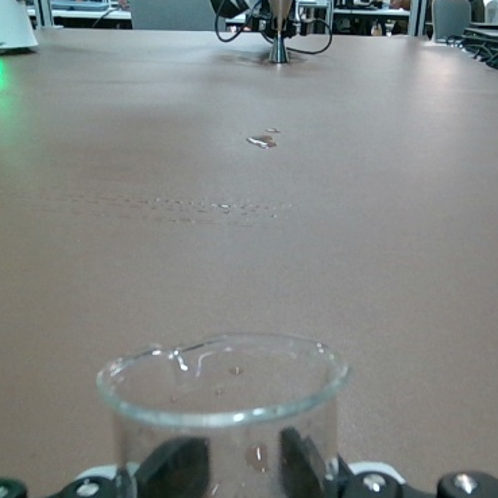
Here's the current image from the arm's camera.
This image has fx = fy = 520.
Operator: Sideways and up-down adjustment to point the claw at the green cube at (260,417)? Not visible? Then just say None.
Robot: None
